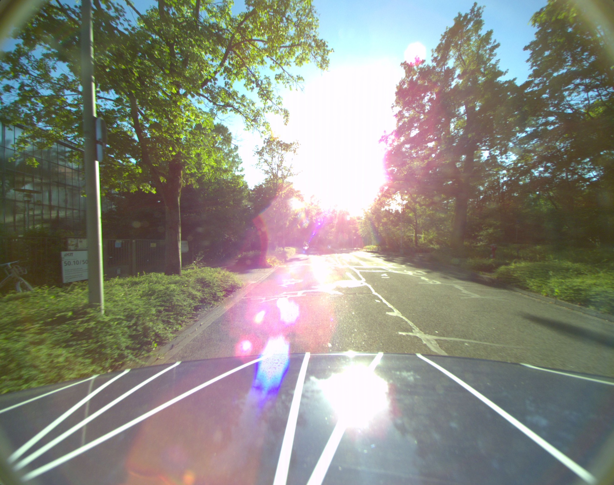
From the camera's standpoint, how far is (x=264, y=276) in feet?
38.9

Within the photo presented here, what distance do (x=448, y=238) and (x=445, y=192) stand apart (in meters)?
12.8

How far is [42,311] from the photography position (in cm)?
298

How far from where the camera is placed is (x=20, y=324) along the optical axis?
2.73 metres

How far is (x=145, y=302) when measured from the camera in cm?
427

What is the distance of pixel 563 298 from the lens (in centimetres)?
556

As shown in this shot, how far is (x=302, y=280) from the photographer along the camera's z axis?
396 inches

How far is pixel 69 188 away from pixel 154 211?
16948 mm

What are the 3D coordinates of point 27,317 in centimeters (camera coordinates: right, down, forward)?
(-387, 100, 297)

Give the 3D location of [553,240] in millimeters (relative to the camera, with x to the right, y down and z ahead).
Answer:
(31696, -610, 27808)

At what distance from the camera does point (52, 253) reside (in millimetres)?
6589

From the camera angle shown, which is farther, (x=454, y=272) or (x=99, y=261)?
(x=454, y=272)

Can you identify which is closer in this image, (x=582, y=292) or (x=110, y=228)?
(x=582, y=292)

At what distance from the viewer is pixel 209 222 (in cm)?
1501

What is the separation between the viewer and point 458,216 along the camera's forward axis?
22.4m

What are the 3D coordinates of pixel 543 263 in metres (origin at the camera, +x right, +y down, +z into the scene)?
(15.65, 1.22, 14.34)

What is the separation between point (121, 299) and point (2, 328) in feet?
5.05

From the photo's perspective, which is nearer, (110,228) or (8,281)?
(8,281)

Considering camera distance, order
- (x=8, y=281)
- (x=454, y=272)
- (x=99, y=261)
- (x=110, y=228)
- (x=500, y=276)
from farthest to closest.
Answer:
(x=110, y=228), (x=454, y=272), (x=500, y=276), (x=99, y=261), (x=8, y=281)

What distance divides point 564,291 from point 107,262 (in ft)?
48.5

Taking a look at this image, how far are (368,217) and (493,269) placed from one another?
135ft

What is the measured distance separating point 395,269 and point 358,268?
251cm

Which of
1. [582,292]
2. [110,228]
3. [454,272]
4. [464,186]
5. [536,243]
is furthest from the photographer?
[536,243]
